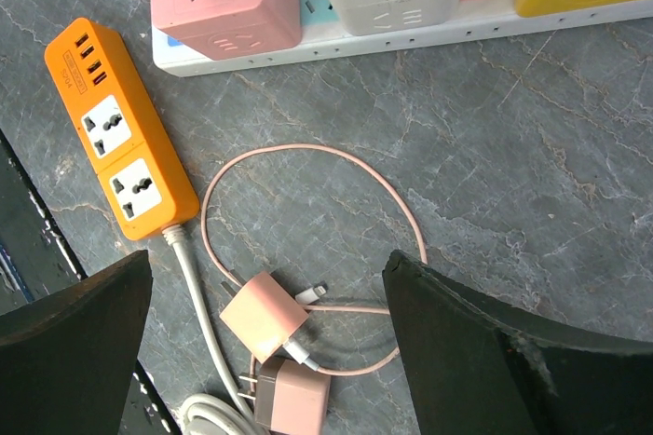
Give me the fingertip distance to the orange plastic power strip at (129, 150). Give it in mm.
167 mm.
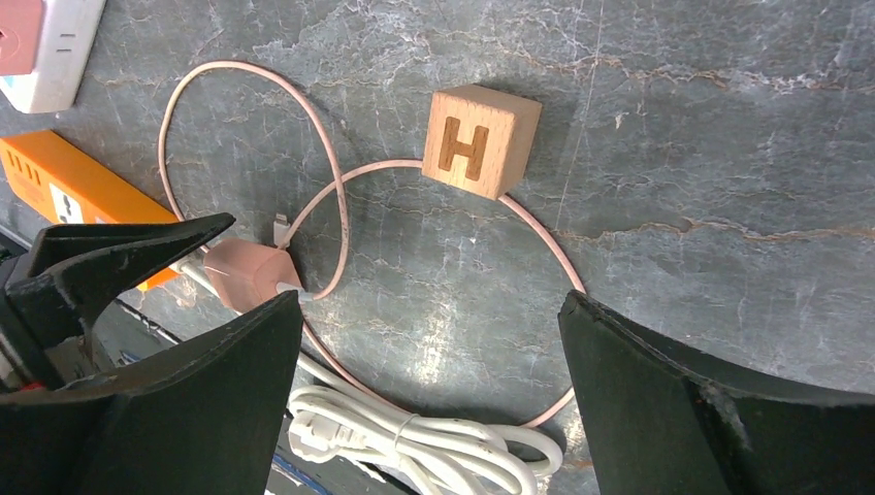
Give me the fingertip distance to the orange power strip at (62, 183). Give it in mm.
295 mm.
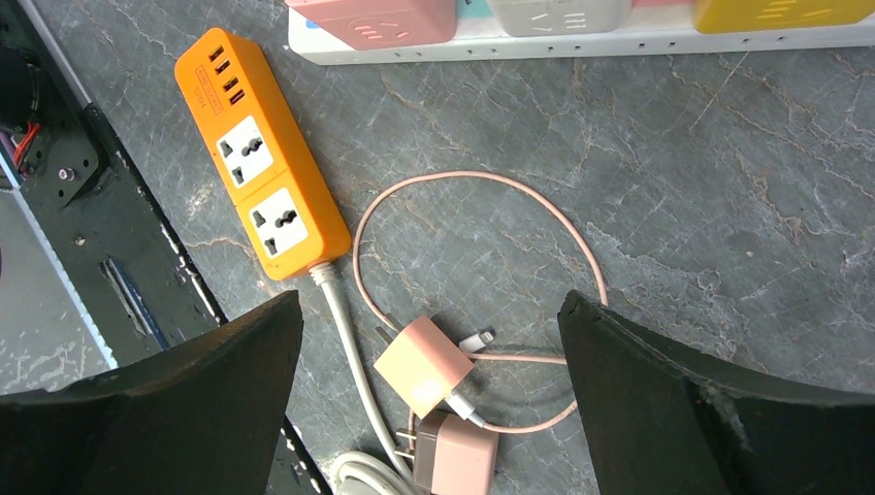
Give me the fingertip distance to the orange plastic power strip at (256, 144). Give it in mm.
185 mm.
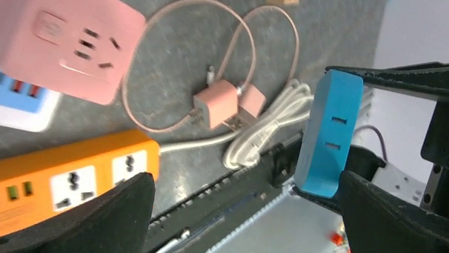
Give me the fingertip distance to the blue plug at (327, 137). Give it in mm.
43 mm.
